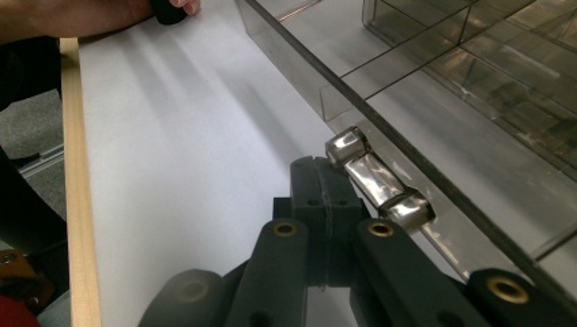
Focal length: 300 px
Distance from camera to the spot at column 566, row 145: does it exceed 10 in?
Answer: no
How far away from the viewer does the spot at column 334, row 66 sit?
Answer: roughly 0.177 m
